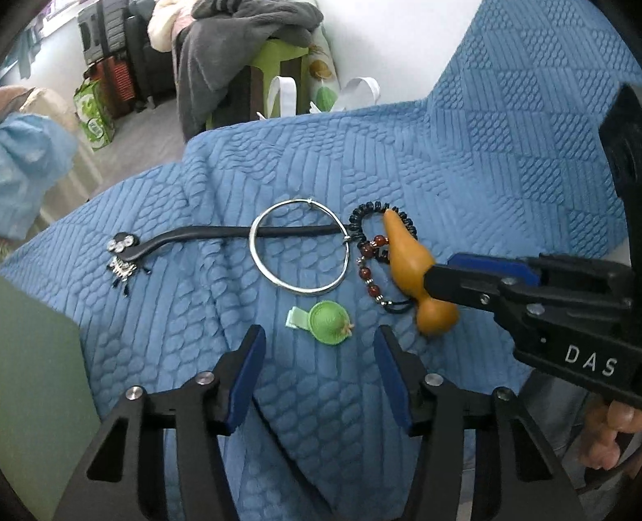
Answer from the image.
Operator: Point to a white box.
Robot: Not in frame
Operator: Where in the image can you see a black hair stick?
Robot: 190,237
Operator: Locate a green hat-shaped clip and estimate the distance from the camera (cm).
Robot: 328,323, 13 centimetres
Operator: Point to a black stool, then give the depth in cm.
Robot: Not in view
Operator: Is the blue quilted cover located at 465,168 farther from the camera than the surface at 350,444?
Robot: Yes
